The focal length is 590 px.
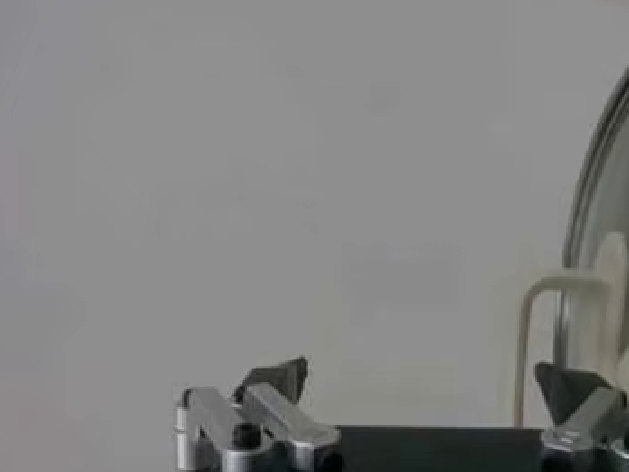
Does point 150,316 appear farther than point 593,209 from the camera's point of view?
Yes

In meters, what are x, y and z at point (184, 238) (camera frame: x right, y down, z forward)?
(-0.109, 0.002, 0.535)

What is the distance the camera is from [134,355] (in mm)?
541

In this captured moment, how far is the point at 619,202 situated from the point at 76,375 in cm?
46.2

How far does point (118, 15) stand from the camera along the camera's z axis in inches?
21.11

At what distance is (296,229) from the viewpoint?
52.7cm

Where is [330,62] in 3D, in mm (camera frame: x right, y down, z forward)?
(15, -150, 513)

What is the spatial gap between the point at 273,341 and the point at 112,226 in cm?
17.0

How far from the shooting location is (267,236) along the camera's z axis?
53.0cm

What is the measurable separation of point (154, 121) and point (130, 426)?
263mm

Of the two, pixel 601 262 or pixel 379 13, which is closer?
pixel 601 262

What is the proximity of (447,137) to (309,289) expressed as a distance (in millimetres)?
179

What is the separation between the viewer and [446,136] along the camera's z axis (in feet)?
1.658

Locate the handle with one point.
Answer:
(565, 334)

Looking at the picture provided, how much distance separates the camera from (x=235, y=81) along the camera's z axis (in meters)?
0.525

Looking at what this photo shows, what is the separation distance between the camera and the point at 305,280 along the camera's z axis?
52.6cm

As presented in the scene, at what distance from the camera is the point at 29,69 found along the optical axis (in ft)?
1.795

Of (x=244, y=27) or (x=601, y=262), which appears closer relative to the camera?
(x=601, y=262)
